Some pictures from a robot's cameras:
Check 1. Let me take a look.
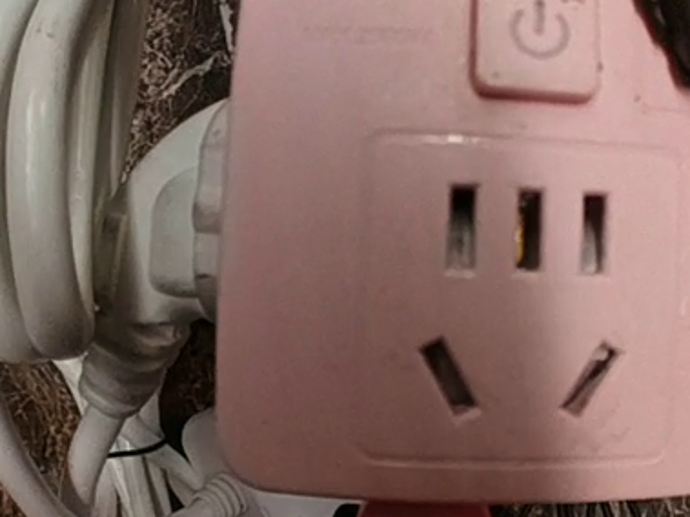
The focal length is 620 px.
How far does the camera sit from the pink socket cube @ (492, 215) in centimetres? roughly 5.6 cm
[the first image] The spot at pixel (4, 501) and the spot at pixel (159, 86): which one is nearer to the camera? the spot at pixel (4, 501)
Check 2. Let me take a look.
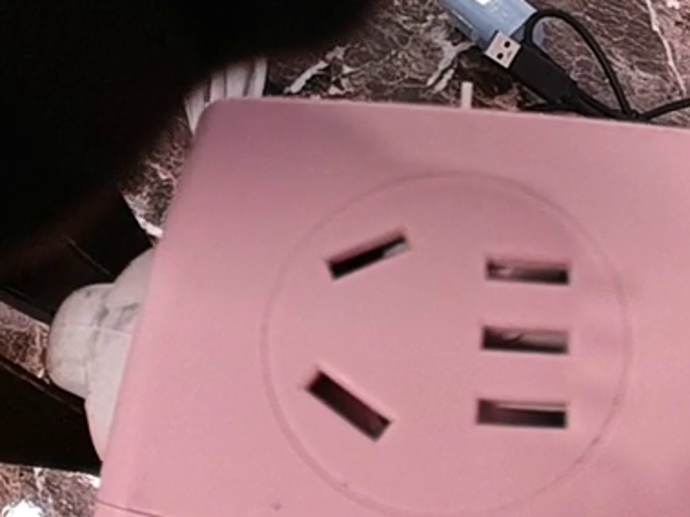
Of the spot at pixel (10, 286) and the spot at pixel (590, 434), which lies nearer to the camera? the spot at pixel (590, 434)
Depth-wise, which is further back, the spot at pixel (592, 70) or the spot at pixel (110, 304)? the spot at pixel (592, 70)
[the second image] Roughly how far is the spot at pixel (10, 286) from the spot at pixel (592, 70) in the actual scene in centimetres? roughly 28.4 cm
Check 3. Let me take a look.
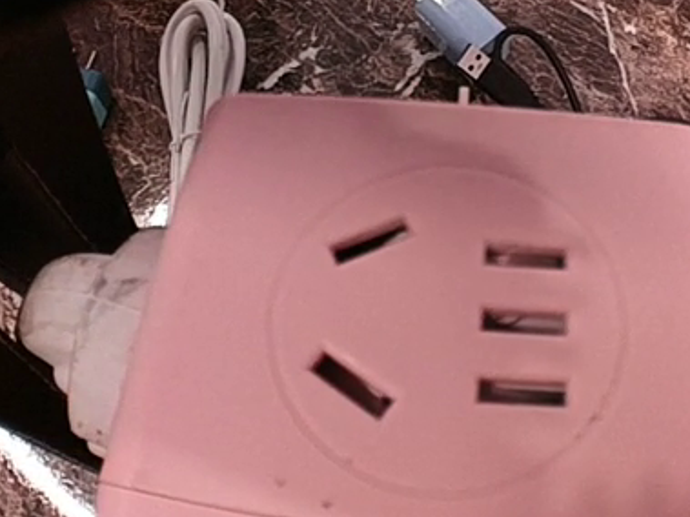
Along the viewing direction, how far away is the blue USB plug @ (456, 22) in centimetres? roughly 28.1 cm
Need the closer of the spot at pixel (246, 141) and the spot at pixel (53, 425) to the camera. the spot at pixel (246, 141)
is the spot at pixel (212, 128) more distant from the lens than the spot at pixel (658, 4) no
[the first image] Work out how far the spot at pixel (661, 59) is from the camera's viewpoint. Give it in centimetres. roughly 5.3 cm
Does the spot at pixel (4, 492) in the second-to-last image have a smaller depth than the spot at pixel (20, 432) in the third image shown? no
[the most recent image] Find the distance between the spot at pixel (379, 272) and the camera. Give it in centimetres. roughly 5.4 cm
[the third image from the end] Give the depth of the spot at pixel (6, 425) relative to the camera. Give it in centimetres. roughly 7.5 cm
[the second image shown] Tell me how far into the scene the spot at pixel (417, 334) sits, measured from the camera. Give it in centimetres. roughly 5.0 cm
